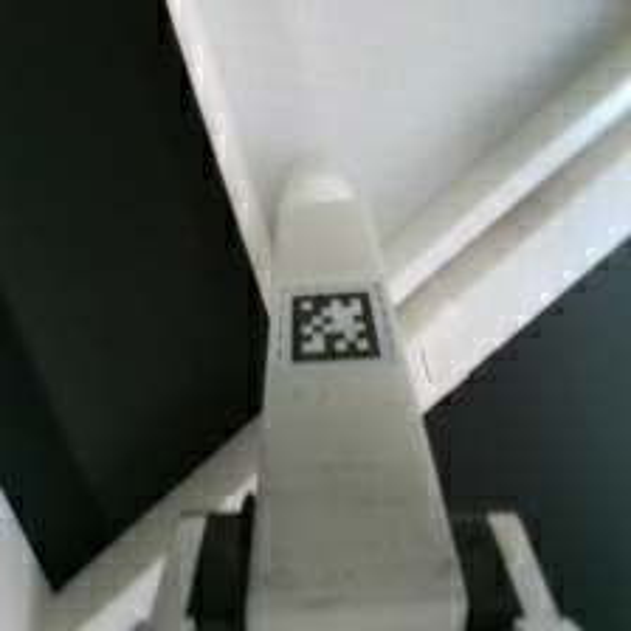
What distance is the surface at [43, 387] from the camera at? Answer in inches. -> about 7.9 in
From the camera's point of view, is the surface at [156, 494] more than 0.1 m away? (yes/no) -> yes
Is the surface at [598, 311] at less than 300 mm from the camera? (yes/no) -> yes
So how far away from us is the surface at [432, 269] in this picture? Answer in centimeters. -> about 18.2 cm
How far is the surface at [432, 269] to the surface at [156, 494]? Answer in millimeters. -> about 142 mm
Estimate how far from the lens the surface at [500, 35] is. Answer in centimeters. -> about 18.8 cm
